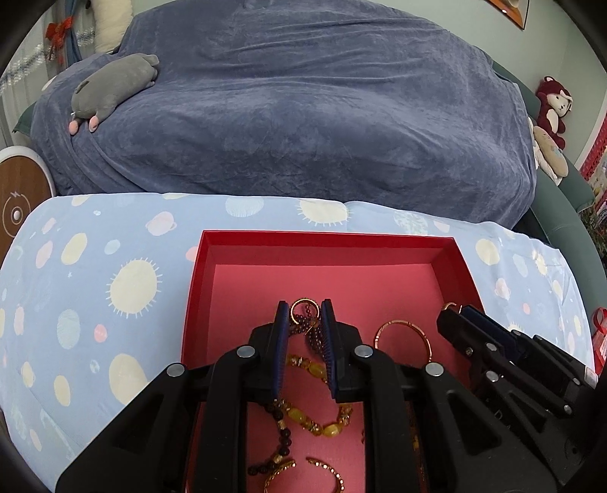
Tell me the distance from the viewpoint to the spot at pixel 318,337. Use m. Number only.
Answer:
0.173
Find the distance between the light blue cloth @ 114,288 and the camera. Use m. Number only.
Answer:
0.179
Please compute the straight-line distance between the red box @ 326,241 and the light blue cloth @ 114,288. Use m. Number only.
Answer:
0.220
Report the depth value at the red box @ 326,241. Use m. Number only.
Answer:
0.195
